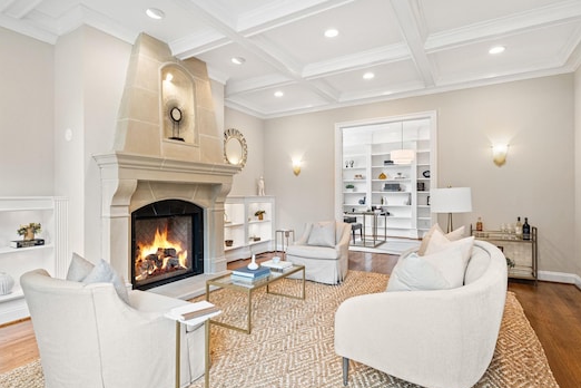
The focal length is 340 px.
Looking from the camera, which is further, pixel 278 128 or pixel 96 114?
pixel 278 128

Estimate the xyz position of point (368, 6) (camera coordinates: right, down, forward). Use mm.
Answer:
(734, -1783, 3264)

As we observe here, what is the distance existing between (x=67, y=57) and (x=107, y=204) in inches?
63.1

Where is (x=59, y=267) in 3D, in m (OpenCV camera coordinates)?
(-2.33, 0.73, 3.22)

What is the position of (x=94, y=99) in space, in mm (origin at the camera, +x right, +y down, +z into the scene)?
(-2022, -966, 3304)

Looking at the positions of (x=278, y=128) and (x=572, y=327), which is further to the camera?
(x=278, y=128)

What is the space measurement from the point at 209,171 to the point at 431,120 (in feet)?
12.1

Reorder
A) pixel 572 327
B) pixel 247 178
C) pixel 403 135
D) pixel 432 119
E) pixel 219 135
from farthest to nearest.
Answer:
pixel 403 135 > pixel 247 178 > pixel 432 119 > pixel 219 135 > pixel 572 327

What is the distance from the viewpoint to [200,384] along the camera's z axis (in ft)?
6.79

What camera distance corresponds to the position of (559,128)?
15.9 feet

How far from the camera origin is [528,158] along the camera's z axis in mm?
5003

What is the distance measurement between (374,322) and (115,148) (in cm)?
303

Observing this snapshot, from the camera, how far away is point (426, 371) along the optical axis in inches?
72.8

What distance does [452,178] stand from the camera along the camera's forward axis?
544 cm

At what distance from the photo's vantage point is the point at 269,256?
6193 millimetres

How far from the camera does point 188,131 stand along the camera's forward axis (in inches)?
165

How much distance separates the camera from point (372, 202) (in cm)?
966

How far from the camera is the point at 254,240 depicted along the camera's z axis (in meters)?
6.45

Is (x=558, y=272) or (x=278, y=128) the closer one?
(x=558, y=272)

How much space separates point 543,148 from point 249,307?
464 centimetres

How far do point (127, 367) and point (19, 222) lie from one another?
2475mm

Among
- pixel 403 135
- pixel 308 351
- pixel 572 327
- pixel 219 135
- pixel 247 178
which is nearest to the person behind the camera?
pixel 308 351

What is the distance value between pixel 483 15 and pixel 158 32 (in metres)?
3.42
